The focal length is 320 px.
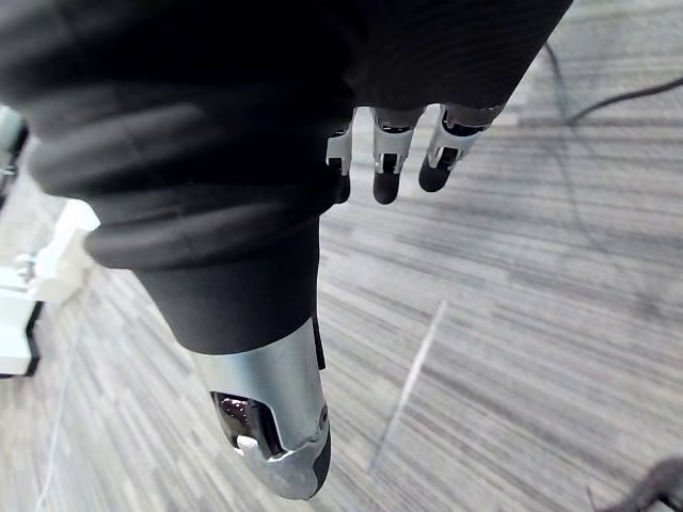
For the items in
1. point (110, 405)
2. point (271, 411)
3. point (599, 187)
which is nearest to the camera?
point (271, 411)

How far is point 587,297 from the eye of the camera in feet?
1.404

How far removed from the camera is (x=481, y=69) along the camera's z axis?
7.8 centimetres

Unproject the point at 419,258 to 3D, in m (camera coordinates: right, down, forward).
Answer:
(0.155, -0.013, 0.588)

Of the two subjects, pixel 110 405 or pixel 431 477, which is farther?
pixel 110 405

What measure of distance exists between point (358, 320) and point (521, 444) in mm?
312

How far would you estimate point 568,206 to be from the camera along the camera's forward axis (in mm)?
475

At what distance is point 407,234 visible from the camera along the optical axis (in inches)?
24.37

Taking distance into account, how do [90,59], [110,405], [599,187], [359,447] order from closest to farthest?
[90,59]
[599,187]
[359,447]
[110,405]

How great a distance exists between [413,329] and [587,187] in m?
0.329

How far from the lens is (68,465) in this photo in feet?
3.733

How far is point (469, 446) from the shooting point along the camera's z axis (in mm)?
451

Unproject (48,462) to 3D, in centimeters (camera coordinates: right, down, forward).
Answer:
(-112.3, 77.6, 124.6)

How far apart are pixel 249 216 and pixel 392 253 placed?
58.7 cm

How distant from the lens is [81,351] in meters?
1.356

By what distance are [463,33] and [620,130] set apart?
0.569 m

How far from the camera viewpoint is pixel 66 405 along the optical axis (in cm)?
129.3

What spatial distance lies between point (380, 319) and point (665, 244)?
15.73 inches

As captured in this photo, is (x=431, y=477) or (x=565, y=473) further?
(x=431, y=477)

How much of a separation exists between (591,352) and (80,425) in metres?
1.543

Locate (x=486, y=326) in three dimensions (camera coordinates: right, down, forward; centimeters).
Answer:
(22.8, 9.2, 48.7)

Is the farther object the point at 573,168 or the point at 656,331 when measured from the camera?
the point at 573,168

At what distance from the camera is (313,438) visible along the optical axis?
0.075 metres
